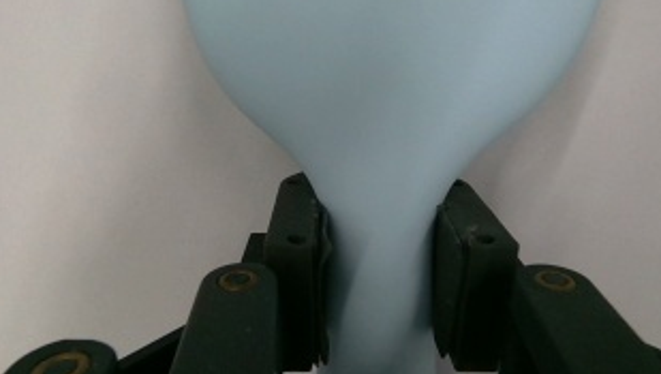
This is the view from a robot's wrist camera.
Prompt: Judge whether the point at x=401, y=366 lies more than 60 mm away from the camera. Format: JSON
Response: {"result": true}

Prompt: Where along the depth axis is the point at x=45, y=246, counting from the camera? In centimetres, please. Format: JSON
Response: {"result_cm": 12.1}

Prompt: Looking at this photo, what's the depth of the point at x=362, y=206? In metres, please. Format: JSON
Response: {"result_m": 0.080}

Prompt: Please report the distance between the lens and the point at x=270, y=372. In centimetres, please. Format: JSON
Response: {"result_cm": 5.4}

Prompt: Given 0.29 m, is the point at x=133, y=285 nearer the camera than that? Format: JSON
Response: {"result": true}

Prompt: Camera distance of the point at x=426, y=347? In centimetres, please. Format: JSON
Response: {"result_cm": 8.5}

